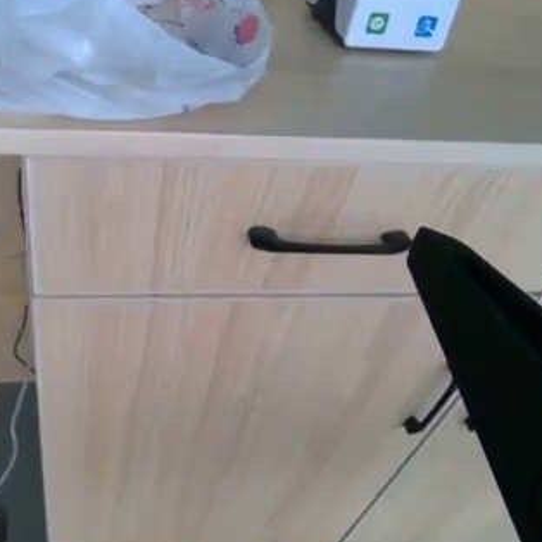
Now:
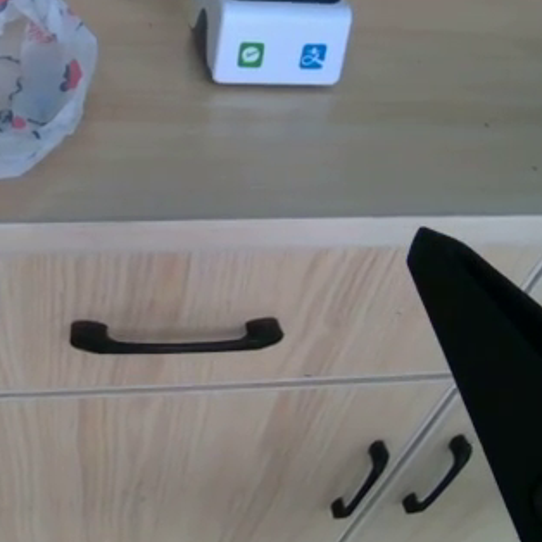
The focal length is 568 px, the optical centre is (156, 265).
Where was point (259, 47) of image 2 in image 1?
[385, 17]
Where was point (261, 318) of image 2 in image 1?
[393, 231]
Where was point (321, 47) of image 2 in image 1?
[433, 19]
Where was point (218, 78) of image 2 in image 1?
[348, 42]
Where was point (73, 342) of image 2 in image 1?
[248, 242]
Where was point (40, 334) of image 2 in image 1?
[223, 236]
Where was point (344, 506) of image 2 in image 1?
[418, 421]
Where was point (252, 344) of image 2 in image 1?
[385, 250]
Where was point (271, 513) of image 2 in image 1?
[353, 428]
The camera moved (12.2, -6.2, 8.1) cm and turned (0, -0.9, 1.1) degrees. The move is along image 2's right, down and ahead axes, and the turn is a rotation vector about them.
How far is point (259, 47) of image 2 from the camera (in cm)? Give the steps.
Match in image 1: (385, 17)
Lens distortion: small
With the camera's turn undone = (385, 17) rotated by (0, 0.9, -1.1) degrees = (391, 11)
Disparity in x = 391 − 259 = 132 px
Pixels from centre = 391 − 156 = 235 px
Depth = (focal length × move right − pixels from centre × move ahead) ÷ disparity = (568 × 12.2 − 235 × 8.1) ÷ 132 = (6929.6 − 1903.5) ÷ 132 = 5026.1 ÷ 132 = 38.1 cm
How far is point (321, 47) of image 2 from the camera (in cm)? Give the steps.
Match in image 1: (433, 19)
Lens distortion: small
With the camera's turn undone = (433, 19) rotated by (0, 0.9, -1.1) degrees = (439, 12)
Disparity in x = 439 − 321 = 118 px
Pixels from centre = 439 − 156 = 283 px
Depth = (focal length × move right − pixels from centre × move ahead) ÷ disparity = (568 × 12.2 − 283 × 8.1) ÷ 118 = (6929.6 − 2292.3) ÷ 118 = 4637.3 ÷ 118 = 39.3 cm
